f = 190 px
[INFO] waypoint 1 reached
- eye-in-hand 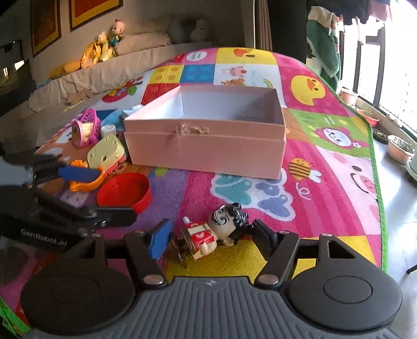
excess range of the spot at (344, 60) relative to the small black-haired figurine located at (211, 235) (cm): 202
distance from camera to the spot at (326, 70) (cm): 112
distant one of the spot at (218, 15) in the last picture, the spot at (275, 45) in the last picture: spot at (218, 15) in the last picture
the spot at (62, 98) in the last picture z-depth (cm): 137
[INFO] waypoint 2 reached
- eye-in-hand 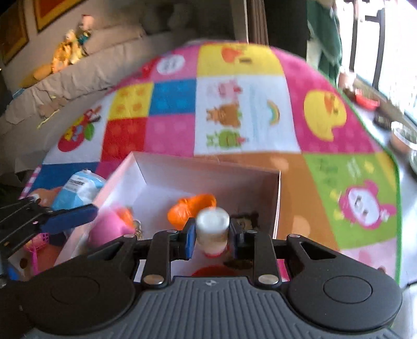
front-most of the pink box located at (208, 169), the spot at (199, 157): pink box located at (208, 169)
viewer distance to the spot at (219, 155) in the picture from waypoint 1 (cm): 22
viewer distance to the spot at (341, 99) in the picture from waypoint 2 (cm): 37
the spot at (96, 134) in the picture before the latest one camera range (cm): 32
